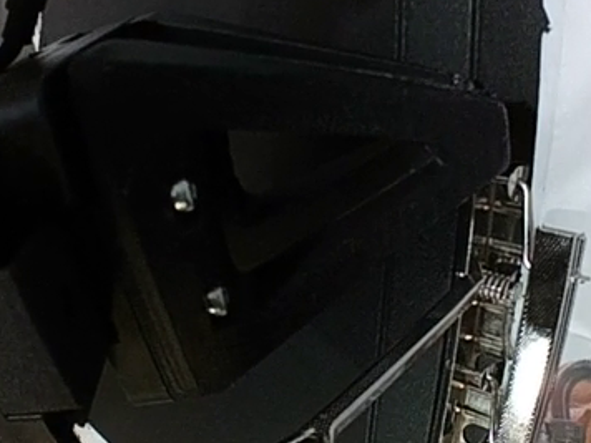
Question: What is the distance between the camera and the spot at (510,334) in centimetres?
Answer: 13.1 cm

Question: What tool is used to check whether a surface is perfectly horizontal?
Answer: A spirit level

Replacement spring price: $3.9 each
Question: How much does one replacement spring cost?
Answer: One replacement spring costs $3.9.

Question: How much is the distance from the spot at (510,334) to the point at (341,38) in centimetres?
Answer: 9.0 cm

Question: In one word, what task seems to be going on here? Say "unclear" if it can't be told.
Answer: Unclear

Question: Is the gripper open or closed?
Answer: Can't tell from this view

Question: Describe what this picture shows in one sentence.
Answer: A black part with a triangular cutout and two shiny screws sits over a dark surface, with a shiny metal mechanism with a spring and wire rods on the right and a white area beyond it.

